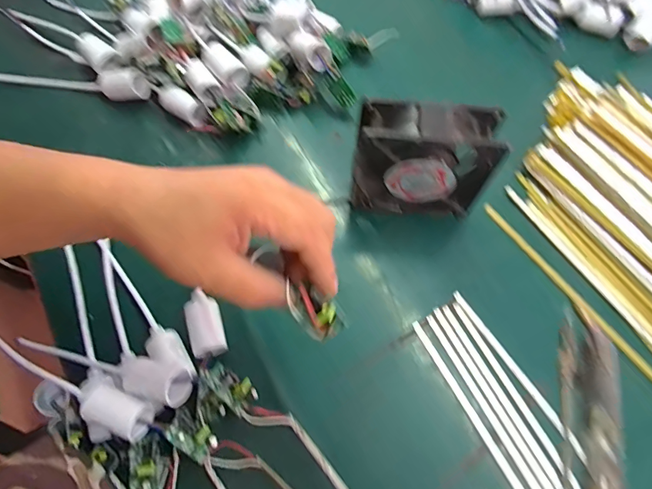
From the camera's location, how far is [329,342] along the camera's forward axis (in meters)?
0.384

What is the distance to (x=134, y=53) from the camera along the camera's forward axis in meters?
0.482

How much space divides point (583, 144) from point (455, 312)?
0.731ft

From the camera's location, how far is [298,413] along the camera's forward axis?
0.363 m

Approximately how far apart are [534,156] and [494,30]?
0.844ft

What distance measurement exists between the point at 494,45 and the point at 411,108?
36.7cm

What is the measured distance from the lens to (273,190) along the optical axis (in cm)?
22.5

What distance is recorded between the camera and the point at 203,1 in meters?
0.493

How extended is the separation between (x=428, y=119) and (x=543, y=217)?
18.5 centimetres

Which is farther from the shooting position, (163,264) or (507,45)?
(507,45)

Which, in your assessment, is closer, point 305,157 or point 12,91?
point 305,157

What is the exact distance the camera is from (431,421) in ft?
1.110

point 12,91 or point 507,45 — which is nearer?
point 12,91

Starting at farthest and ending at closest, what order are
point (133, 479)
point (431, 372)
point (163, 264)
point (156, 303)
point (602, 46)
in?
point (602, 46) > point (156, 303) > point (431, 372) > point (133, 479) > point (163, 264)

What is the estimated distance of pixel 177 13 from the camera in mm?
479

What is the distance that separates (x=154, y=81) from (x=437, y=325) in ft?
1.292

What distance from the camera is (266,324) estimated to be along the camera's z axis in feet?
1.262

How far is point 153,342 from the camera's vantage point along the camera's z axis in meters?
0.351

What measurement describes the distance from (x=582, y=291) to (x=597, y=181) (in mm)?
109

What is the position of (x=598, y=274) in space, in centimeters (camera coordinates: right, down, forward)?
(26.5, 3.0, 41.6)

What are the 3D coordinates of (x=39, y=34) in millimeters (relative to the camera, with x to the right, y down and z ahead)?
(-352, -258, 523)

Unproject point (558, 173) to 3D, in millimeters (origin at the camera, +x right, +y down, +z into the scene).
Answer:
(237, -73, 435)

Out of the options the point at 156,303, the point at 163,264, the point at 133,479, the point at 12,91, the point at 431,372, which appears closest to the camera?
the point at 163,264
